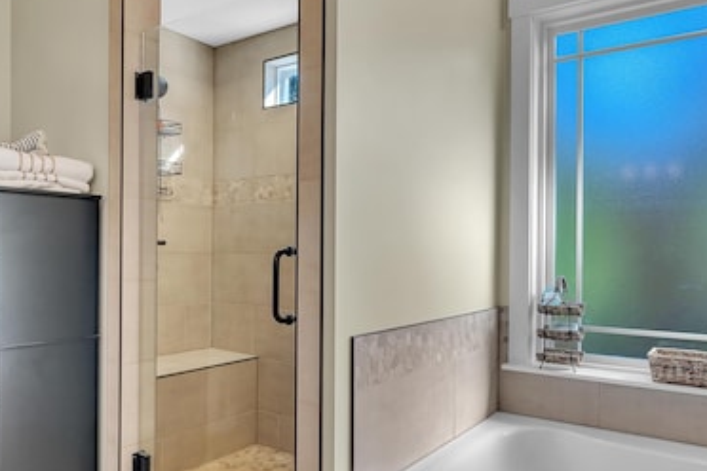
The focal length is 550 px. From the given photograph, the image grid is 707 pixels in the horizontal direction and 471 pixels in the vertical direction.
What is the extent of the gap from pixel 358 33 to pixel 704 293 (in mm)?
1641

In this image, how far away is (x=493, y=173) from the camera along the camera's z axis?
7.81 feet

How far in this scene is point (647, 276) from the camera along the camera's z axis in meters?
2.16

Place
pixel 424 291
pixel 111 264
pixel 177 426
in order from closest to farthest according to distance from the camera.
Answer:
1. pixel 424 291
2. pixel 111 264
3. pixel 177 426

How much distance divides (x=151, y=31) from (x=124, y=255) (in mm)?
912

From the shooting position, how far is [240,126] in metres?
3.14

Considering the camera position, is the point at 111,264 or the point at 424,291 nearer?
the point at 424,291

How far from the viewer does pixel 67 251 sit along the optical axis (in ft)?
7.33

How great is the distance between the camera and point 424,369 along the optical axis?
74.8 inches

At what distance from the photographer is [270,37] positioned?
3.13 metres

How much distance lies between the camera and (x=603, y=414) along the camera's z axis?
2085 millimetres

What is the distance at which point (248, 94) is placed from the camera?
3.15 m

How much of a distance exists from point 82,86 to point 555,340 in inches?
87.8

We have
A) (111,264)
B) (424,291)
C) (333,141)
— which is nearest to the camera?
(333,141)

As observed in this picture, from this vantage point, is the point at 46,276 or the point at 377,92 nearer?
the point at 377,92

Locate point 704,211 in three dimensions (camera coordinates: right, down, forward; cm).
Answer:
(138, -9, 205)

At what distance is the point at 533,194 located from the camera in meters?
2.36

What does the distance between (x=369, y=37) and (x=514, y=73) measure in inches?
37.7

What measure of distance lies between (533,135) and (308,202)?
123 cm

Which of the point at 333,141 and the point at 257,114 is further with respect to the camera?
the point at 257,114

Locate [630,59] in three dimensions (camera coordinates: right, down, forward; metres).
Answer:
(1.17, -0.74, 2.24)

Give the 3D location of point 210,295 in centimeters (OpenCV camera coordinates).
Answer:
(-74, 32, 302)

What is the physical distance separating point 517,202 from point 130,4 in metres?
1.74
